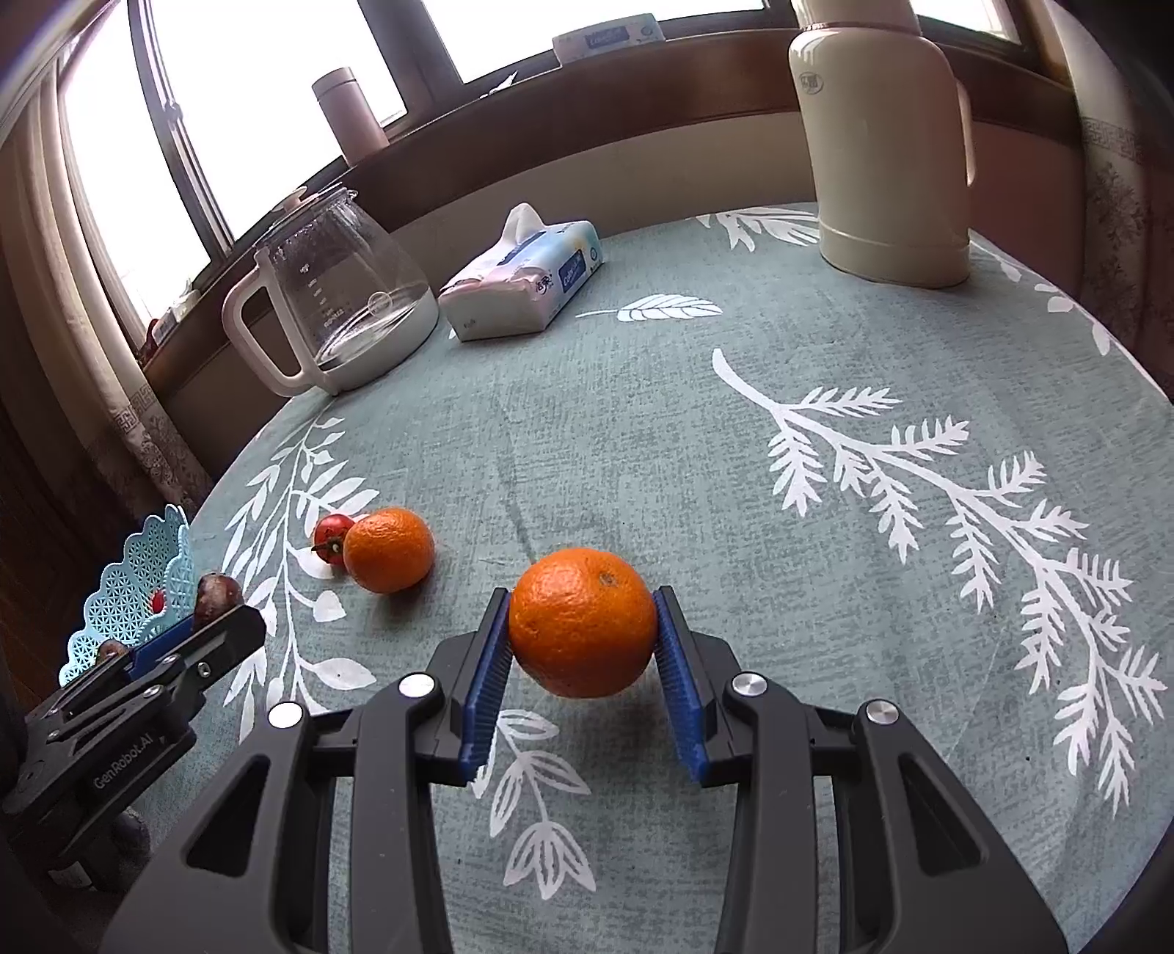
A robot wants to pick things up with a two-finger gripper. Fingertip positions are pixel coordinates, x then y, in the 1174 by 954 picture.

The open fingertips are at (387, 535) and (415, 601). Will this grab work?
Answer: Yes

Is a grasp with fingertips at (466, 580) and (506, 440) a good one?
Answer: No

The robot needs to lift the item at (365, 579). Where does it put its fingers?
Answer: [[378, 641], [424, 495]]

